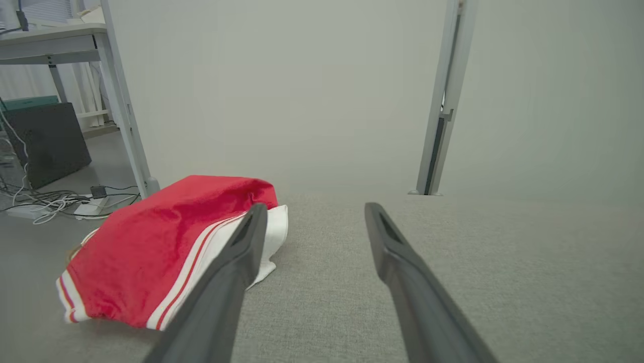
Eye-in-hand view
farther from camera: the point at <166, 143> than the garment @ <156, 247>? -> yes
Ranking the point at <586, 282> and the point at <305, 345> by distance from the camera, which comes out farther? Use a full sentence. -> In terms of distance to the camera, between the point at <586, 282> and the point at <305, 345> the larger belongs to the point at <586, 282>.
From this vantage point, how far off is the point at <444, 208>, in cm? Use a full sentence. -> Seen from the camera, the point at <444, 208> lies at a depth of 41.8 centimetres.
